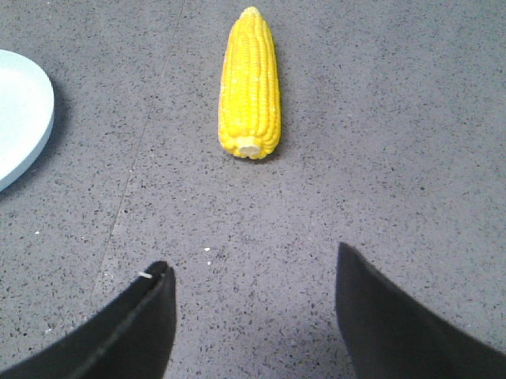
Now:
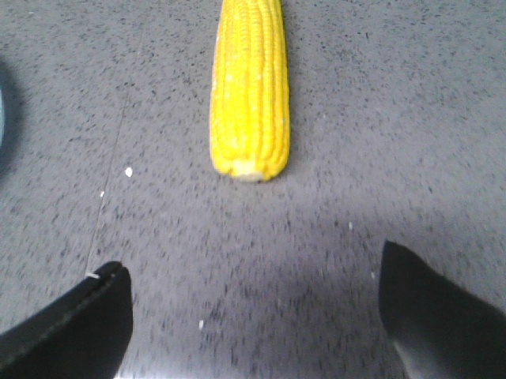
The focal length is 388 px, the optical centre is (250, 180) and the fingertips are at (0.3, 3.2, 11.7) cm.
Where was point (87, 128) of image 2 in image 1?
[119, 125]
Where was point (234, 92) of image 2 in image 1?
[238, 89]
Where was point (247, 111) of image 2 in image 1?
[247, 101]
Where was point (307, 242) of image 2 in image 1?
[295, 205]
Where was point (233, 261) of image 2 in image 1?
[235, 218]
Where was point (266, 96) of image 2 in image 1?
[262, 92]
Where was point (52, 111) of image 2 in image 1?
[92, 114]
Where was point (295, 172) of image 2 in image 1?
[285, 157]
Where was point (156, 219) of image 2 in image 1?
[174, 188]
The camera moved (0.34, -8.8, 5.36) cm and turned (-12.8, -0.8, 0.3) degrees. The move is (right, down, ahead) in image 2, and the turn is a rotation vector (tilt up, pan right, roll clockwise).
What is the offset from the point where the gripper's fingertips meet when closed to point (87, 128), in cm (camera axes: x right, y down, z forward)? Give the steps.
In image 1: (119, 125)
Lens distortion: small
Corrected for the turn = (119, 125) rotated by (12.8, 0.8, -0.3) degrees = (117, 33)
Shift in y = 33 − 128 = -95 px
Pixels from centre = 33 − 180 = -147 px
Depth = (focal length × move down − pixels from centre × move ahead) / shift = (388 × (-8.8) − (-147) × 5.36) / (-95) = (-3414.4 − (-787.92)) / (-95) = -2626.48 / (-95) = 27.6 cm
Right of the camera = (x − centre x) × depth / focal length = (87 − 250) × 27.6 / 388 = -11.6 cm
Down from the camera = (y − centre y) × depth / focal length = (128 − 180) × 27.6 / 388 = -3.7 cm
Offset = (right, down, depth) − fingertips = (-11.6, -3.7, 27.6) − (0.3, 3.2, 11.7) = (-11.9, -6.9, 15.9) cm
Would closing now pinch that exact spot? no
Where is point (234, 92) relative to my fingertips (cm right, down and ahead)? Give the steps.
In image 1: (238, 89)
Lens distortion: small
Corrected for the turn = (238, 89) rotated by (12.8, 0.8, -0.3) degrees = (242, -9)
Shift in y = -9 − 92 = -101 px
Pixels from centre = -9 − 180 = -189 px
Depth = (focal length × move down − pixels from centre × move ahead) / shift = (388 × (-8.8) − (-189) × 5.36) / (-101) = (-3414.4 − (-1013.04)) / (-101) = -2401.36 / (-101) = 23.8 cm
Right of the camera = (x − centre x) × depth / focal length = (234 − 250) × 23.8 / 388 = -1.0 cm
Down from the camera = (y − centre y) × depth / focal length = (92 − 180) × 23.8 / 388 = -5.4 cm
Offset = (right, down, depth) − fingertips = (-1.0, -5.4, 23.8) − (0.3, 3.2, 11.7) = (-1.3, -8.6, 12.1) cm
Would closing now pinch that exact spot? no
